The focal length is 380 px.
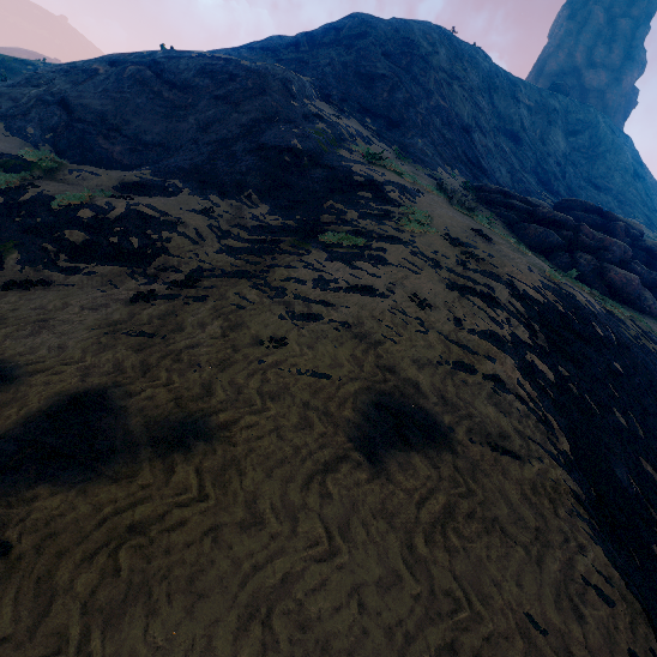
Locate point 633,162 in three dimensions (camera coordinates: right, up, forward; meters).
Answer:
(47.33, 25.70, 58.36)

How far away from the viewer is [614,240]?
65.7 feet

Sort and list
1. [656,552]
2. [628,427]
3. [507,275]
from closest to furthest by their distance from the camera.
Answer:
[656,552] < [628,427] < [507,275]

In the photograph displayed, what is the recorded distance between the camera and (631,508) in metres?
6.87

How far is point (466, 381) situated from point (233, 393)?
12.9 feet

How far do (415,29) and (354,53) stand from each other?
8.55 m

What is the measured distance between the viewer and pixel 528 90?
4665cm

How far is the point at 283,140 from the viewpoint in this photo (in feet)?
53.8

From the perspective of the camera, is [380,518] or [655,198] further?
[655,198]

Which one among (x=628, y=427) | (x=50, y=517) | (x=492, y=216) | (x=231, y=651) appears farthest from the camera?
(x=492, y=216)

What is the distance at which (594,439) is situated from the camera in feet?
24.9

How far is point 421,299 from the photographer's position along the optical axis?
8.62 metres

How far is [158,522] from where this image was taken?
360 cm

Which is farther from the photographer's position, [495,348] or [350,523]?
[495,348]

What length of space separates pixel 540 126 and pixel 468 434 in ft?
171

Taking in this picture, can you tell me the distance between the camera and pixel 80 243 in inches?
400

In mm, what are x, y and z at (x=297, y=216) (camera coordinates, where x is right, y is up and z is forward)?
(-1003, 3708, 12763)

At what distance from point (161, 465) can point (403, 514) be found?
8.76 ft

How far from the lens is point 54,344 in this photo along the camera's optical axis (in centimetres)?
602

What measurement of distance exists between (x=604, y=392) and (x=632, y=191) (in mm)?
60772

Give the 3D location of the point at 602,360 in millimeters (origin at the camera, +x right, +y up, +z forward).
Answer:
(7582, -885, 10414)

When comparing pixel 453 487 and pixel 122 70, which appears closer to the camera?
pixel 453 487

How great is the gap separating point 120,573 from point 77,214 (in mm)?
10950
